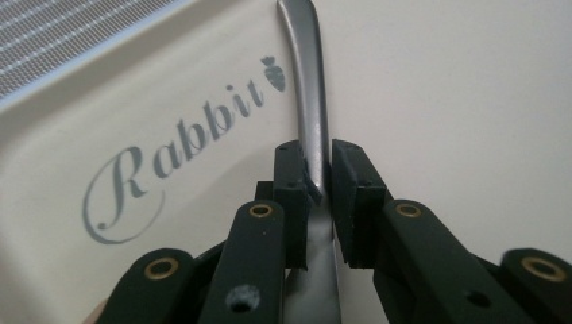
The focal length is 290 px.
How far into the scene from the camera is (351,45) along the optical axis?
0.14m

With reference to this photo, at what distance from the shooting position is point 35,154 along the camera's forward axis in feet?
0.37

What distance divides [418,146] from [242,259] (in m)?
0.10

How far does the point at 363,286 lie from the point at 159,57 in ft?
0.42

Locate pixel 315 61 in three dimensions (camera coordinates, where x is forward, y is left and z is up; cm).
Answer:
(11.8, -1.2, 4.1)

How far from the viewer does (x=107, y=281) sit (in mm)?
97

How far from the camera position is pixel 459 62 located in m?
0.15

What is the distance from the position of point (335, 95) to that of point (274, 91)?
0.03 meters

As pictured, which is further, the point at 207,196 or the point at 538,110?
the point at 538,110

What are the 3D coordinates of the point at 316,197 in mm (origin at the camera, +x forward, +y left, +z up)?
(95, -10, -12)

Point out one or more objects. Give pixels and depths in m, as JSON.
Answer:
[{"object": "metal stem", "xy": [310, 101], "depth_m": 0.108}, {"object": "tray", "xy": [437, 101], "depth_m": 0.136}]

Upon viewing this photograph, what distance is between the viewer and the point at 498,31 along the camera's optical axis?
0.15m

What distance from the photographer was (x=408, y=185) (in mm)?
120

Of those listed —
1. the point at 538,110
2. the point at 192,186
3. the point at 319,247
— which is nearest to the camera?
the point at 319,247

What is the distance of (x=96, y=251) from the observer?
0.330 feet

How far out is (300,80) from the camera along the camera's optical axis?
4.58 inches

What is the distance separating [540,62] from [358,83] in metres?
0.10

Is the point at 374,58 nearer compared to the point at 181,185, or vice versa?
the point at 181,185
